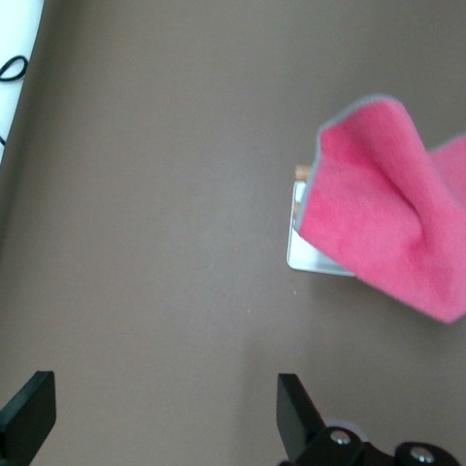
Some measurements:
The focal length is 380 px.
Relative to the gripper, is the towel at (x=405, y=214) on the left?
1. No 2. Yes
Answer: 1. No
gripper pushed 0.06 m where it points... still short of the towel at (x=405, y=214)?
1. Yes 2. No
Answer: 1. Yes
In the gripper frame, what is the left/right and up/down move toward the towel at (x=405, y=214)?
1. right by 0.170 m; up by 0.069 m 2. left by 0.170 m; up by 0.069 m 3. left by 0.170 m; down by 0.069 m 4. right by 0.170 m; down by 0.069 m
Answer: 1. right by 0.170 m; up by 0.069 m
